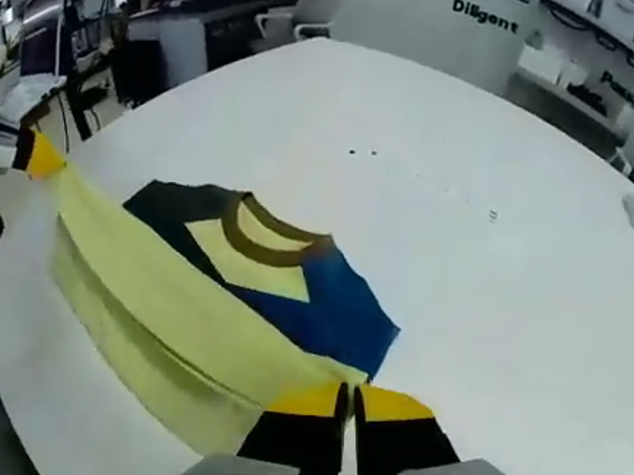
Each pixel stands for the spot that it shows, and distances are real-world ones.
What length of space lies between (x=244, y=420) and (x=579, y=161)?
2.886ft

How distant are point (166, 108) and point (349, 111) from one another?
0.371 metres

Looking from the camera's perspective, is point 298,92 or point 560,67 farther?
point 560,67

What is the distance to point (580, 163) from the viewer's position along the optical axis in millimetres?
551

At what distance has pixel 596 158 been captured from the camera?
1.979 ft

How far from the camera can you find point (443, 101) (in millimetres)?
632

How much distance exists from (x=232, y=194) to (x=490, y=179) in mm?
398

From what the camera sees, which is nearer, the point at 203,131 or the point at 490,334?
the point at 490,334

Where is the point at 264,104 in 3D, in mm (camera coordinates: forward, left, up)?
(546, 104, 255)

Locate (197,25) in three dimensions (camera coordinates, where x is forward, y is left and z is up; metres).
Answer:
(1.568, 0.821, 1.394)

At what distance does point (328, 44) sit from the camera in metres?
0.872

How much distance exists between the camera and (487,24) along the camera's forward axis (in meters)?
1.656

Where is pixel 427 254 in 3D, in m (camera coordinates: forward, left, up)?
(0.336, -0.126, -0.019)

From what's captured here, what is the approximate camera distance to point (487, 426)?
0.692 ft

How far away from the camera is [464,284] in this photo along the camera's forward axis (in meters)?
0.311

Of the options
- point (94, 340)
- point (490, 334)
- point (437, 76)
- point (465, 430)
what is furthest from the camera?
point (437, 76)

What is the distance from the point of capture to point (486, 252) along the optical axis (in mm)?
343

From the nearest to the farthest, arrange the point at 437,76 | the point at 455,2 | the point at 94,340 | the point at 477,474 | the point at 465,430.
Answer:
the point at 477,474
the point at 465,430
the point at 94,340
the point at 437,76
the point at 455,2

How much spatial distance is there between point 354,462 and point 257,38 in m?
2.456

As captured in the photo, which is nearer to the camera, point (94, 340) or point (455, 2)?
point (94, 340)

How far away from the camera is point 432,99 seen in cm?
62.5

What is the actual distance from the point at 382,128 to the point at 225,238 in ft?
1.113

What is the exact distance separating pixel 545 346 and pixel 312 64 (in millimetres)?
779
